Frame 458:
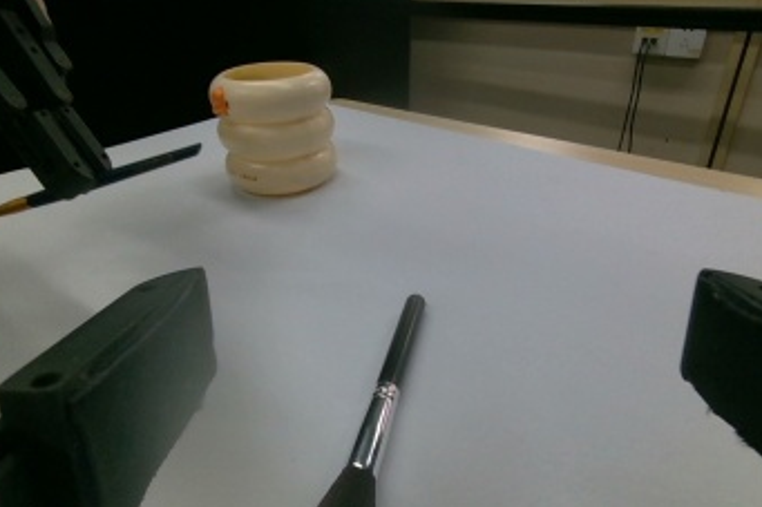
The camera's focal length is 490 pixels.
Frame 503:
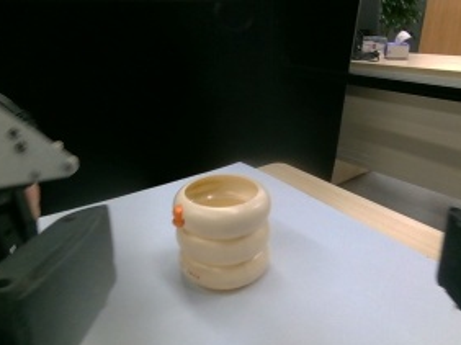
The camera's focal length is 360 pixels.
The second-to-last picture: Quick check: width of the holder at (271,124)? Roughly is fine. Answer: approx. 96 mm
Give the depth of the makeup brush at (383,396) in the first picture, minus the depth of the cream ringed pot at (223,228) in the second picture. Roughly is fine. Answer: -116 mm
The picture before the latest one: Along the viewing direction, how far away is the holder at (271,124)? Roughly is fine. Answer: approx. 394 mm
